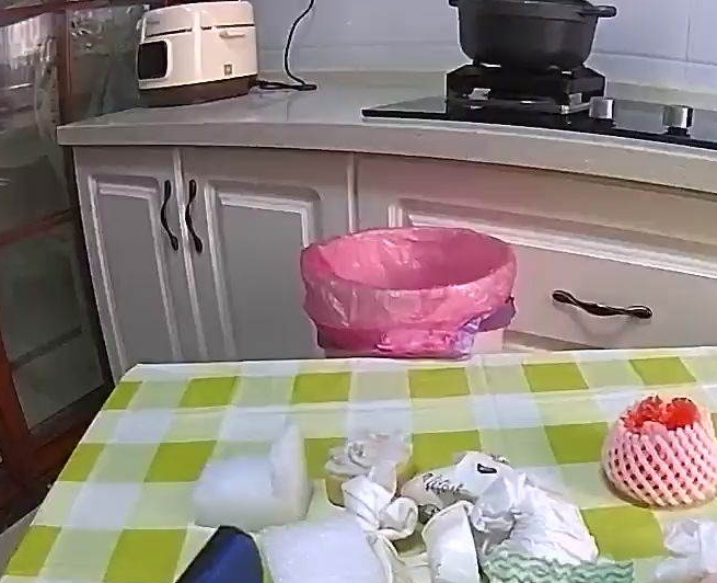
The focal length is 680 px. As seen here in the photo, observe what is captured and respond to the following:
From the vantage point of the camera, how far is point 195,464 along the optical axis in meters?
0.544

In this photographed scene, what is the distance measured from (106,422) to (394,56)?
3.768ft

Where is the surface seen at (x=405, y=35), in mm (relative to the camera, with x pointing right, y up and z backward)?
(83, 583, -1474)

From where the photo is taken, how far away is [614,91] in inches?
48.81

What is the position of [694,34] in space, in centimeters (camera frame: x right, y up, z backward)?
(61.2, 51.2, -111.6)

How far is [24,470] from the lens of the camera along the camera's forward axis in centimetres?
149.2

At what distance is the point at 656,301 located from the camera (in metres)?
0.764

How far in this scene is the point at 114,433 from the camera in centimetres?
59.6

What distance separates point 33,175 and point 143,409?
3.635 ft

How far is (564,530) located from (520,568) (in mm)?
53

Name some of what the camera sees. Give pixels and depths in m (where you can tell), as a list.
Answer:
- pink bag (408, 290)
- rice cooker (195, 50): 1.384 m
- glass sliding door (20, 83)

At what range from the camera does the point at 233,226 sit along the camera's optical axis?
114.1cm

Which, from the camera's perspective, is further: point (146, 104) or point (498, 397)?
point (146, 104)

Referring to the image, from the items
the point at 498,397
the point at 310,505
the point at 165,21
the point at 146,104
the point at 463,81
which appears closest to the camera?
the point at 310,505

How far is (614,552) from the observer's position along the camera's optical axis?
399 mm

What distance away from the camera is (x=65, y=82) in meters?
1.503

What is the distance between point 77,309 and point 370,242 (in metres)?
1.105

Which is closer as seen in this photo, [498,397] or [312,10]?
[498,397]
